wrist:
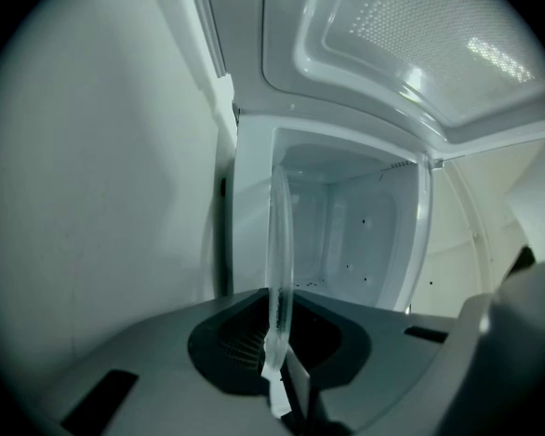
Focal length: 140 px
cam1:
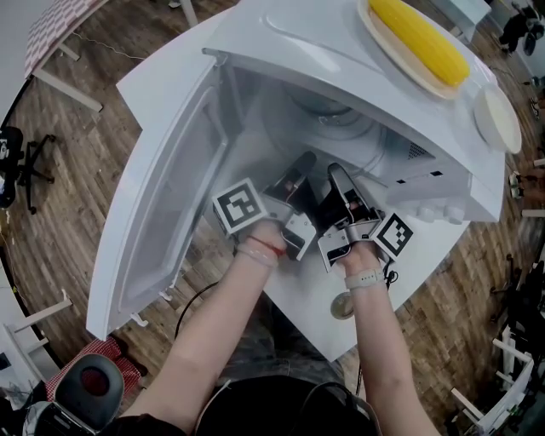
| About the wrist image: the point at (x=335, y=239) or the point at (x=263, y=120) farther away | The point at (x=335, y=239) |
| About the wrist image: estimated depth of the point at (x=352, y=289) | 25.5 cm |
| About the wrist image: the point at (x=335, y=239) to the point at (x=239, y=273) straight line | 30.2 cm |
